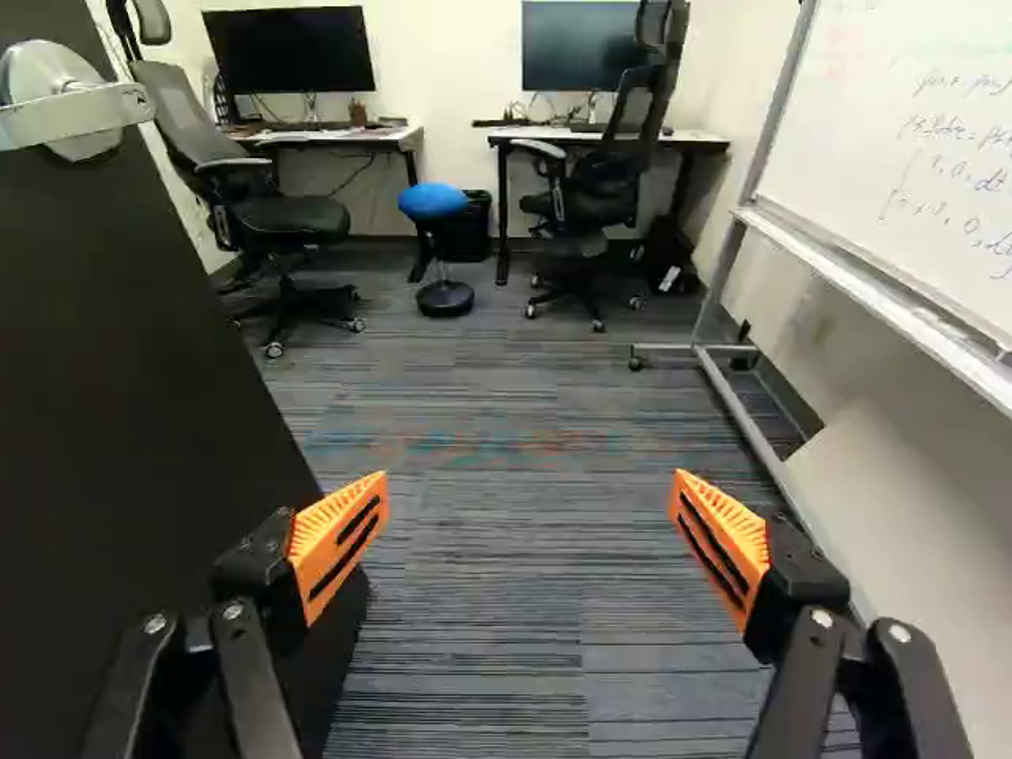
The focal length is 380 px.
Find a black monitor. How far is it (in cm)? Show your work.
Position in the image: (275, 48)
Opposite edges: (215, 52), (366, 48)
Apparent size = √((366 − 215)² + (52 − 48)²) = 151 px
Actual size ≈ 79.3 cm
Depth = focal length × actual size / apparent size = 380 × 79.3 / 151 = 199.6 cm
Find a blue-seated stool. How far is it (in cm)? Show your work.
Position in the image: (430, 204)
Opposite edges: (432, 183), (439, 317)
Apparent size = √((439 − 432)² + (317 − 183)²) = 134 px
Actual size ≈ 63.0 cm
Depth = focal length × actual size / apparent size = 380 × 63.0 / 134 = 178.7 cm
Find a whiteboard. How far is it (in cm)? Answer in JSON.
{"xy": [891, 157], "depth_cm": 75.5}
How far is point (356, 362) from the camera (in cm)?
173.8
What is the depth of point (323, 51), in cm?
194.6
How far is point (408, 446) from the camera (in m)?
1.36
